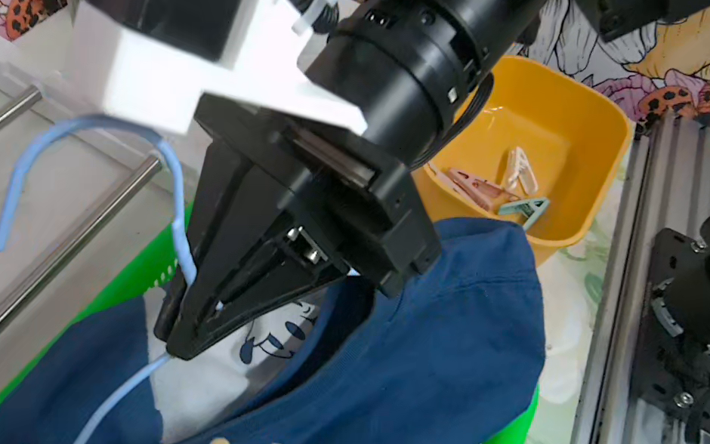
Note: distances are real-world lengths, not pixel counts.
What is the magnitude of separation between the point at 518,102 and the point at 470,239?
1.201 ft

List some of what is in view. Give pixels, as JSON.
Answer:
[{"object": "blue hanger", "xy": [103, 410]}]

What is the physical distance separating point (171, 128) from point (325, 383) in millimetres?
171

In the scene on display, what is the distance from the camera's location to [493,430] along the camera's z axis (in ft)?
0.99

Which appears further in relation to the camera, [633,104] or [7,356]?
[633,104]

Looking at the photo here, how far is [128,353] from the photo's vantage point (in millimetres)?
264

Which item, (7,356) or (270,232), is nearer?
(270,232)

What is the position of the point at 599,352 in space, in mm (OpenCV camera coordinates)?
(215, 113, 513)

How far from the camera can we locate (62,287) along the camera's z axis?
15.91 inches

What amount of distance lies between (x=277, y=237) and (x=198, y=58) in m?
0.07

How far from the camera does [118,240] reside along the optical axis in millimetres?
448

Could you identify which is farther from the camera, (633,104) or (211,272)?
(633,104)

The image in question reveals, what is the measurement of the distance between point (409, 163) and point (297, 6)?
0.08 meters

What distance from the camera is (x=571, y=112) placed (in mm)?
645

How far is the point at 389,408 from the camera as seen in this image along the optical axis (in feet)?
0.93

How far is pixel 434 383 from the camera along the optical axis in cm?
30.0

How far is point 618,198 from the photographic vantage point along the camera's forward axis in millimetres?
643

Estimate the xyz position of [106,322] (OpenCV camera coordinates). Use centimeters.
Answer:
(-14.7, 5.5, 27.6)
